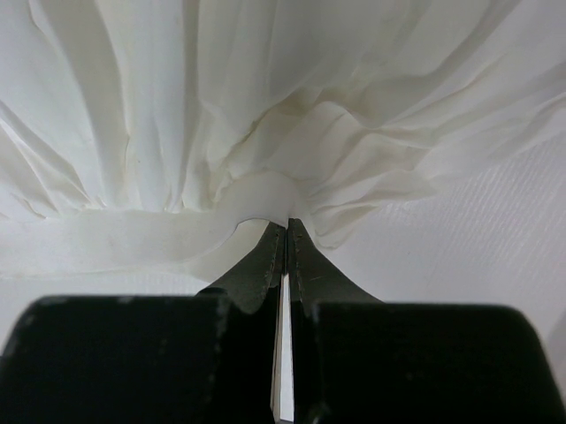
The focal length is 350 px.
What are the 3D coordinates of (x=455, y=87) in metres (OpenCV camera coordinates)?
(0.075, -0.055, 0.153)

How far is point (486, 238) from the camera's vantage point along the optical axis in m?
0.203

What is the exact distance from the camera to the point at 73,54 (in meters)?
0.151

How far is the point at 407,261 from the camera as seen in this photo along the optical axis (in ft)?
0.696

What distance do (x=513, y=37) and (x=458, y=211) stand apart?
89 millimetres

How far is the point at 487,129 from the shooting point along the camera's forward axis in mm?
164

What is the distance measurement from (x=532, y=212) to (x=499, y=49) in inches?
3.86

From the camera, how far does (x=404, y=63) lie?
0.150 meters

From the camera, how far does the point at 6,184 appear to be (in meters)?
0.181

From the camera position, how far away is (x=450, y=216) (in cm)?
19.5

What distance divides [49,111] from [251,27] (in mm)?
106

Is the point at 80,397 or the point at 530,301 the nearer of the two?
the point at 80,397

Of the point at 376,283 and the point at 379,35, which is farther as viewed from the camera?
the point at 376,283

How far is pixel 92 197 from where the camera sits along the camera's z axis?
0.616 feet

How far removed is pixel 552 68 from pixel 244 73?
0.136 m

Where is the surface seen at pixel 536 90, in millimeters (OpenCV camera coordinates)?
(113, -54, 153)

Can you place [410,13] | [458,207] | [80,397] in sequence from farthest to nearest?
1. [458,207]
2. [410,13]
3. [80,397]

